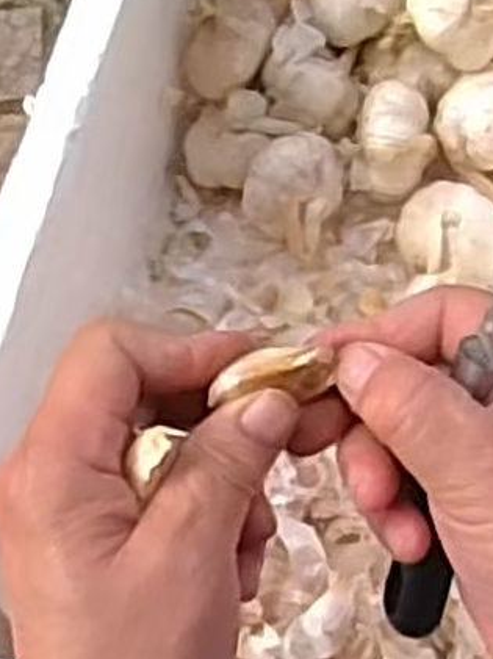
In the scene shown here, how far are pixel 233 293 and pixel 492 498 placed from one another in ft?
1.00

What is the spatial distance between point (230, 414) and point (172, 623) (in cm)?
5.7

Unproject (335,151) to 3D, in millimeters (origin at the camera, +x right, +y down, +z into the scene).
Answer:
(45, -91, 561)

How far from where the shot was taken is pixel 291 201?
55.1cm

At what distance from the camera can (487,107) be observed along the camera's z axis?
558 millimetres

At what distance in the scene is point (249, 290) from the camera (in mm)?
563

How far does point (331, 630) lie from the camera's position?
450 millimetres

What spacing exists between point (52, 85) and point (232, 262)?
158 mm

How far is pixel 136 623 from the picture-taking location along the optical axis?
10.22 inches

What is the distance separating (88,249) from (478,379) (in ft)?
0.83

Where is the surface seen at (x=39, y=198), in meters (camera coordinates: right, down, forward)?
(-0.081, -0.052, 0.438)

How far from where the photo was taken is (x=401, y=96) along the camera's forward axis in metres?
0.56

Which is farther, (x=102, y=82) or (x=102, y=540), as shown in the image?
(x=102, y=82)

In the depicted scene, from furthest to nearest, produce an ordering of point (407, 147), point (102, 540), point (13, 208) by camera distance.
point (407, 147)
point (13, 208)
point (102, 540)

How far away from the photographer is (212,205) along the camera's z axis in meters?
0.60

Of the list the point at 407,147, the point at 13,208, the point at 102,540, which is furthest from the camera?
the point at 407,147

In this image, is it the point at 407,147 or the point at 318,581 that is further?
the point at 407,147

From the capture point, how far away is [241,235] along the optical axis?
0.58m

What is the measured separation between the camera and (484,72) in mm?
562

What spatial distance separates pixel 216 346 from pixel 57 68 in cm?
21.7

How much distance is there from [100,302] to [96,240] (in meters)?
0.04

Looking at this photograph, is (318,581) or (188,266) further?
(188,266)

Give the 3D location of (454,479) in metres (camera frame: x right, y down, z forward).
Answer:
(0.051, 0.037, 0.274)
